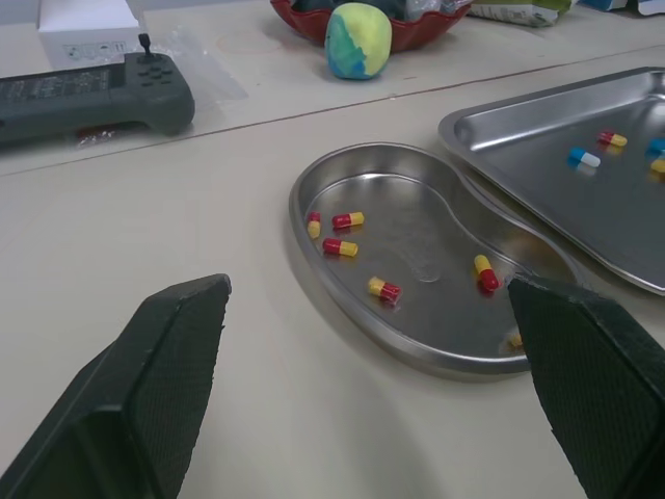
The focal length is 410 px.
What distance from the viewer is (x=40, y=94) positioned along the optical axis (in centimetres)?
30.4

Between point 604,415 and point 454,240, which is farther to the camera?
point 454,240

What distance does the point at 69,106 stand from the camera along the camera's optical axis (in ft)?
0.95

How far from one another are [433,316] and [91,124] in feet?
0.93

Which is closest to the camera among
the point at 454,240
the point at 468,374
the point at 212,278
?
the point at 212,278

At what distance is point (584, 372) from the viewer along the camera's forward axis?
0.07m

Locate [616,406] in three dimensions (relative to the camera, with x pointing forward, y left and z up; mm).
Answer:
(64, -45, -24)

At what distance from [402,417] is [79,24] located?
407 mm

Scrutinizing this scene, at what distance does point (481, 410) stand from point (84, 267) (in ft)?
0.68

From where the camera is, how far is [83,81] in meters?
0.32

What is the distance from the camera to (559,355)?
7.9 cm

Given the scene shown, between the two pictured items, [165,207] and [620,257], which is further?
[165,207]

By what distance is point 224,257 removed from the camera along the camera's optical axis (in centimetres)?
22.2

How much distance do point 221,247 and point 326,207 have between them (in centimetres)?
7.0

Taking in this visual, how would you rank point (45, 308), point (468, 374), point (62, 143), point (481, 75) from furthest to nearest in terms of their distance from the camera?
point (481, 75) → point (62, 143) → point (45, 308) → point (468, 374)

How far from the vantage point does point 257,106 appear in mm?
368

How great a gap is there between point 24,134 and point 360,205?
249 millimetres

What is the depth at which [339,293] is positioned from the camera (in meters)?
0.18

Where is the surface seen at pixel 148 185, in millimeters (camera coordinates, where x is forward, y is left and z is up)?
(274, 125, 45)

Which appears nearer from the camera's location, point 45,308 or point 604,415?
point 604,415

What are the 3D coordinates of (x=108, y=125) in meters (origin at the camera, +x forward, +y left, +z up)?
(0.326, 0.182, 0.103)

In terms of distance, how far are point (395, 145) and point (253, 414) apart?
0.636ft

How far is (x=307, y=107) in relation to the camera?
0.37 metres
